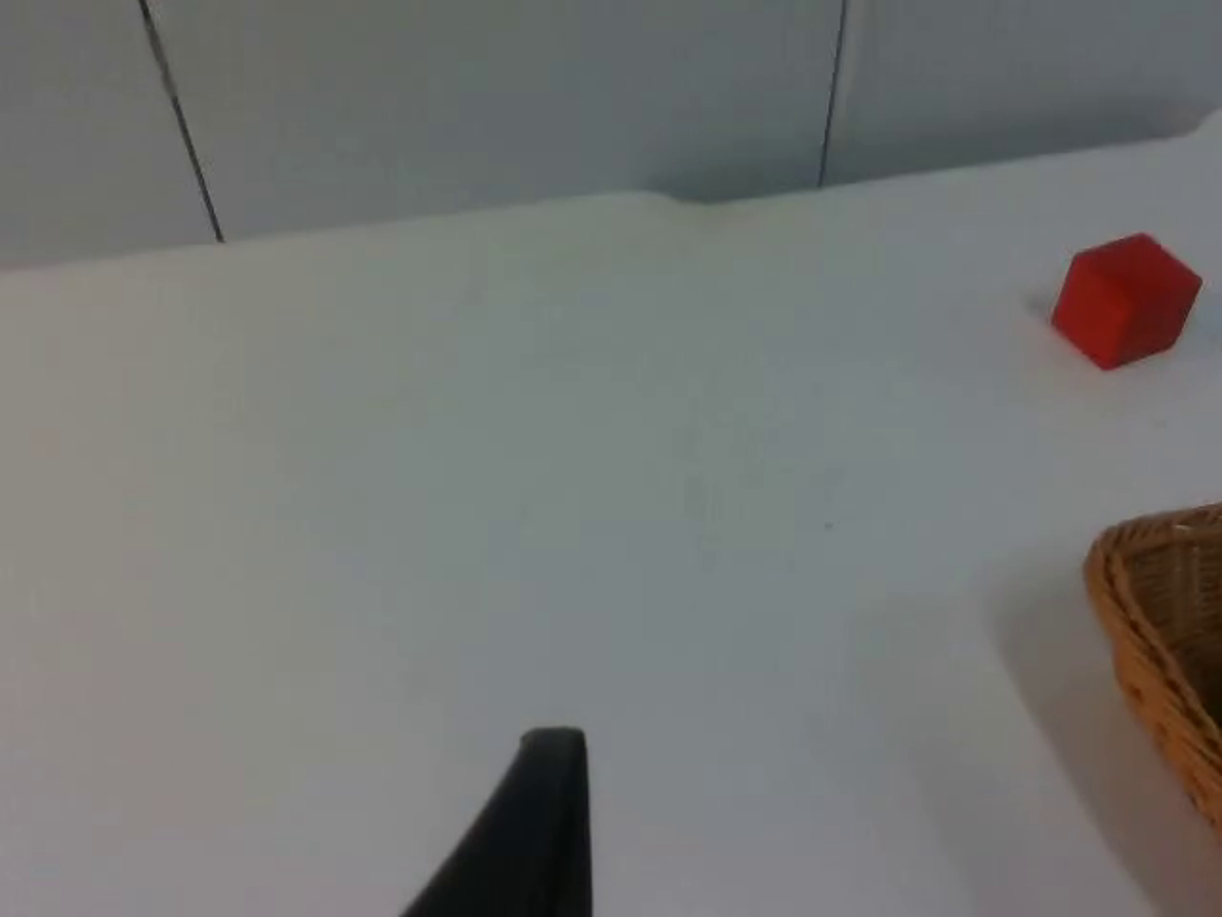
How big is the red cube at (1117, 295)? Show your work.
True size ≈ 7.6 cm
Edges: (1073, 258), (1173, 342)
Size in pixels = √((1173 - 1073)² + (342 - 258)²) = 131 px
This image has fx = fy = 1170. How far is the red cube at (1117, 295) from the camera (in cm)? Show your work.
Distance = focal length · true size / size in pixels = 1170 · 7.6 / 131 = 67.9 cm
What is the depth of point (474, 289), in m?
0.708
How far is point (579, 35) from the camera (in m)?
0.699
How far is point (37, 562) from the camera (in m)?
0.563
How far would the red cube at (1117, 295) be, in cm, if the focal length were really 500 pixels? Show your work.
Distance = focal length · true size / size in pixels = 500 · 7.6 / 131 = 29.0 cm
